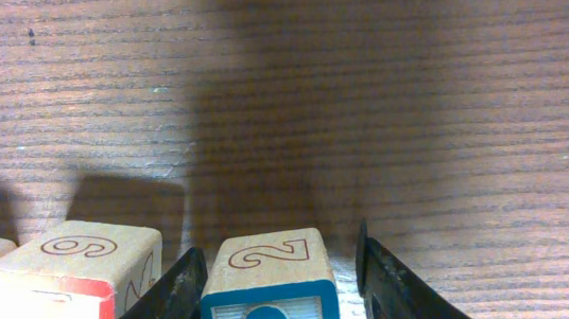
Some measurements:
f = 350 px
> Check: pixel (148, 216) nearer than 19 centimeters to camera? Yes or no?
Yes
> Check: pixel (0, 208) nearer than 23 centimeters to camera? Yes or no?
Yes
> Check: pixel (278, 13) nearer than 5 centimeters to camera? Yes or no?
No
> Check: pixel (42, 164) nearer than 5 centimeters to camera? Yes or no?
No
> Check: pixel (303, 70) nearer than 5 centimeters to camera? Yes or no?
No
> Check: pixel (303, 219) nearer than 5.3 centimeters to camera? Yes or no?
No
